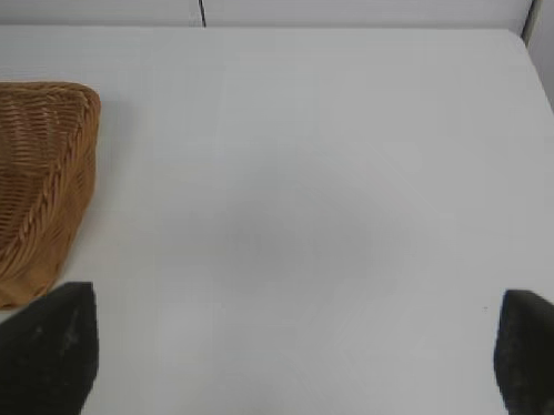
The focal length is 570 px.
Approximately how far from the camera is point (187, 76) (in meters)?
0.606

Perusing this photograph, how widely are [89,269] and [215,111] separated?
20.4 centimetres

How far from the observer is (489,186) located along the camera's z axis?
1.551 feet

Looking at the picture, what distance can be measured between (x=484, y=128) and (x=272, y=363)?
11.95 inches

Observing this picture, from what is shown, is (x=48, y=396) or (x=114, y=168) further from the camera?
(x=114, y=168)

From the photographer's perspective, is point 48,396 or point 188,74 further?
point 188,74

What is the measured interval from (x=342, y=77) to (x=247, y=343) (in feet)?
1.051

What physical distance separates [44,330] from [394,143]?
0.448 meters

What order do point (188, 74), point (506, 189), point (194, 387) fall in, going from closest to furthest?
1. point (194, 387)
2. point (506, 189)
3. point (188, 74)

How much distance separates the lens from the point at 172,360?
1.246ft

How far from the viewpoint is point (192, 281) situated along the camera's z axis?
42.2 centimetres

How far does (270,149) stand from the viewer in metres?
0.517

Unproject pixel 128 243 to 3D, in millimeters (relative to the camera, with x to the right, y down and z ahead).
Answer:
(-115, 28, 450)

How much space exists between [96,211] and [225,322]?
6.16 inches

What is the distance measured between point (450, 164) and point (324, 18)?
0.270 m

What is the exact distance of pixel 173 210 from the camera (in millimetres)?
472

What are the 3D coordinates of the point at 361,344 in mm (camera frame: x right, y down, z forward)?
(56, 90, 379)

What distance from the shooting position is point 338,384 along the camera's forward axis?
36.1 centimetres

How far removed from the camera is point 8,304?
0.397 m

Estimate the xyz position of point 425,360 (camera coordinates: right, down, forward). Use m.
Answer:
(0.096, 0.098, 0.369)

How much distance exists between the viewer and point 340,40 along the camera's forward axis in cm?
64.3

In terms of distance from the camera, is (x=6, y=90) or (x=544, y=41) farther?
(x=544, y=41)

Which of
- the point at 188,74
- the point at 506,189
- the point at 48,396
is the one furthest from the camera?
the point at 188,74
